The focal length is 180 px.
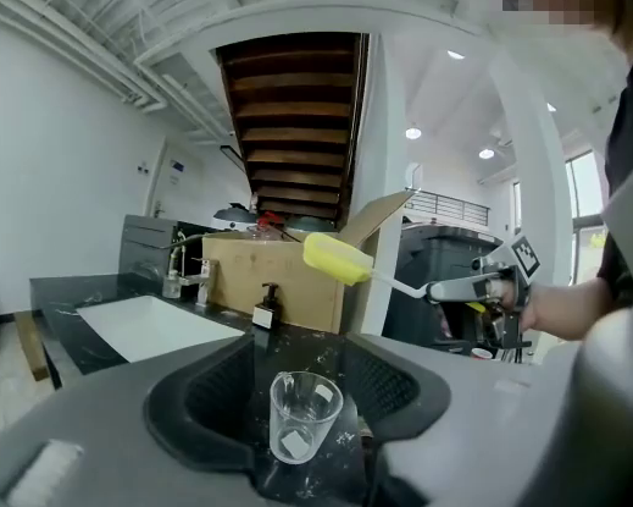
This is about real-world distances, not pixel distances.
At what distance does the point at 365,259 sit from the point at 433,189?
14.735ft

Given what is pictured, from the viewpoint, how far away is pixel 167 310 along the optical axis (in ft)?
1.637

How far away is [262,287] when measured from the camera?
58.1 centimetres

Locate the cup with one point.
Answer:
(303, 415)

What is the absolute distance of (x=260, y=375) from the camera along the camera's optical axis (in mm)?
312

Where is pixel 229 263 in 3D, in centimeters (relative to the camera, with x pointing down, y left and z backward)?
(3.5, 29.7, -59.0)

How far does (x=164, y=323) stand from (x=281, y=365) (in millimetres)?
383

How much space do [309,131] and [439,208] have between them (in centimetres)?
350.3

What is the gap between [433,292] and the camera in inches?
8.50

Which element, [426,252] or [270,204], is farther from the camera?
[270,204]

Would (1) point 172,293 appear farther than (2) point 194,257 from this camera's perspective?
No

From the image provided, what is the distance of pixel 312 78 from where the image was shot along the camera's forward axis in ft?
4.089

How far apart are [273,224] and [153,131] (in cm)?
245.5

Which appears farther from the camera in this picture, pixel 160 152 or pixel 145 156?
pixel 160 152

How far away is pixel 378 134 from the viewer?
0.971 meters

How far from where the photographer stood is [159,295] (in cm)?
53.8

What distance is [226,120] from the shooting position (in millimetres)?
2130

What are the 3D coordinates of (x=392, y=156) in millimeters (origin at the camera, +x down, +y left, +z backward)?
(-441, -357, -774)
